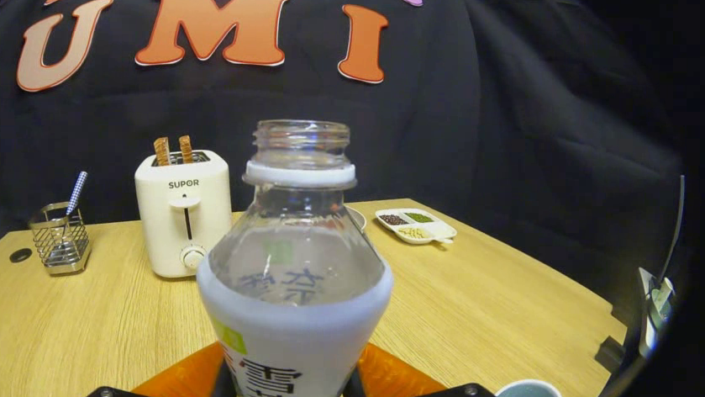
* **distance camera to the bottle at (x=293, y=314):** 6.0 cm
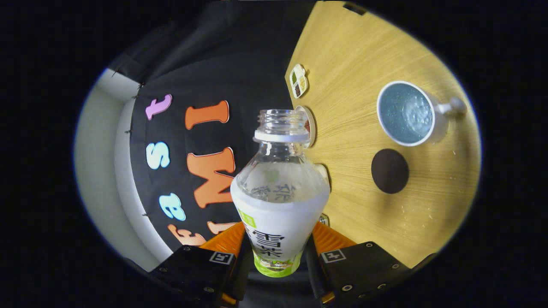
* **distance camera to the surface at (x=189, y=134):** 72.5 cm
